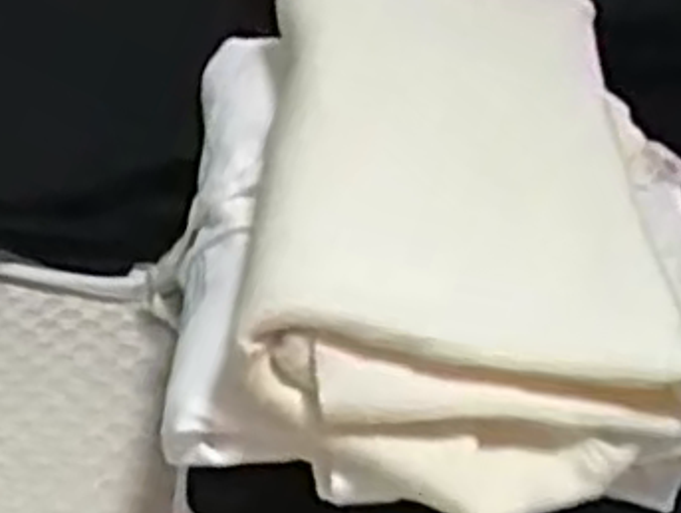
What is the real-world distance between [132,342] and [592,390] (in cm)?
31.8

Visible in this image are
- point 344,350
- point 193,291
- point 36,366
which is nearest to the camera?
point 344,350

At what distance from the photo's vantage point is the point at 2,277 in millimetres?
752

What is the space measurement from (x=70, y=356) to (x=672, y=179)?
35.8 centimetres

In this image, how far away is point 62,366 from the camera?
70.3 centimetres

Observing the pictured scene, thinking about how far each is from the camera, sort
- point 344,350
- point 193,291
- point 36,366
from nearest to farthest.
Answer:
1. point 344,350
2. point 193,291
3. point 36,366

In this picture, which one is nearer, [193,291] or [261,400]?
[261,400]

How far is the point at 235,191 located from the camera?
0.64 metres

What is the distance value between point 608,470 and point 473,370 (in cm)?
7.4

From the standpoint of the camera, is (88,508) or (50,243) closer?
(88,508)

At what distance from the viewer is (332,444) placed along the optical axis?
1.629 feet

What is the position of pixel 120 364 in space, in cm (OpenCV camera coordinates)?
(-13.0, 6.4, 70.3)

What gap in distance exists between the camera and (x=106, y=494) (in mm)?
630

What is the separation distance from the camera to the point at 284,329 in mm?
496

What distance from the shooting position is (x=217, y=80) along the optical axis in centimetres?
71.6

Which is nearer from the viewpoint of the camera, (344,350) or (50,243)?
(344,350)

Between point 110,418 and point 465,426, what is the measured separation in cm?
25.6

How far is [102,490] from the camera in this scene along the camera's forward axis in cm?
63.1

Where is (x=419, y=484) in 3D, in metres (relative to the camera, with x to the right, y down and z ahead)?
(0.033, 0.093, 0.491)

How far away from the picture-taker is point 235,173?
644mm

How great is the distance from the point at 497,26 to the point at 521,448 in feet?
0.88

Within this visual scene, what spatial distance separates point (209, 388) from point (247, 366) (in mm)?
45

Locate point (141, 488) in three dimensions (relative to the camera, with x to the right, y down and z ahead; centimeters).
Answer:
(-10.7, 12.4, 63.5)
